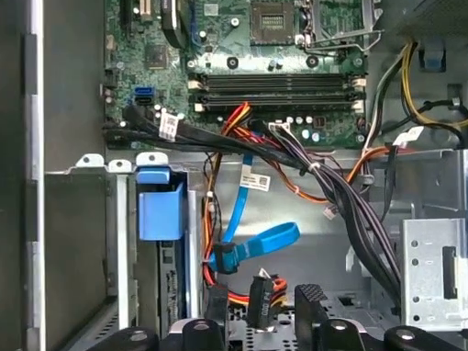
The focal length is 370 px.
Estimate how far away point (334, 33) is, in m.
0.341
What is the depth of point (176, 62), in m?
0.342
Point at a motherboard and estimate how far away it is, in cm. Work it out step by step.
Pixel: (220, 23)
Opposite edges: (105, 37), (373, 42)
Apparent size = √((373 − 105)² + (42 − 37)²) = 268 px
True size ≈ 24.5 cm
Depth = focal length × true size / apparent size = 370 × 24.5 / 268 = 33.8 cm
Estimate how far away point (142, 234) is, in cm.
19.7
